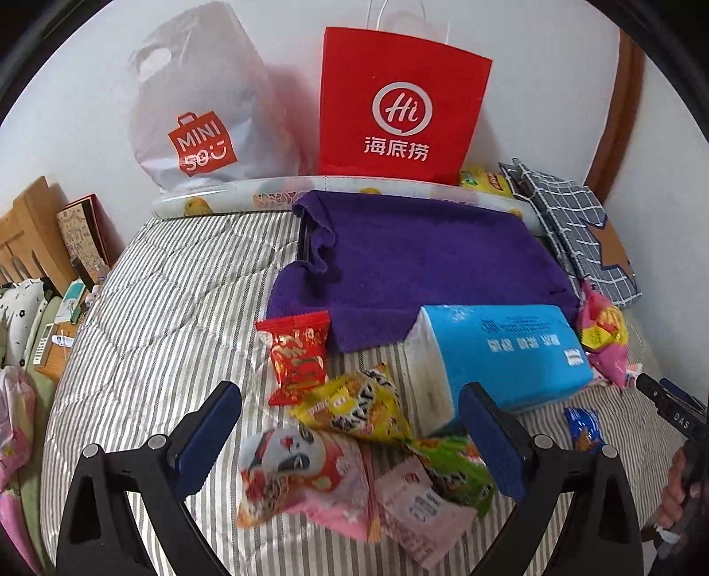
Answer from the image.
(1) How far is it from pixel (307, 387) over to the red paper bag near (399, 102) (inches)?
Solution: 14.5 inches
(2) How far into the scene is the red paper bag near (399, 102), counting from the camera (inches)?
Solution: 11.5 inches
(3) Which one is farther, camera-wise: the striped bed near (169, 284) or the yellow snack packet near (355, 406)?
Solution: the striped bed
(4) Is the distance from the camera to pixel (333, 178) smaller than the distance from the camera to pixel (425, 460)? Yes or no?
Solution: no
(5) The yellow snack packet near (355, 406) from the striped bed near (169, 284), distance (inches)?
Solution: 10.0 inches
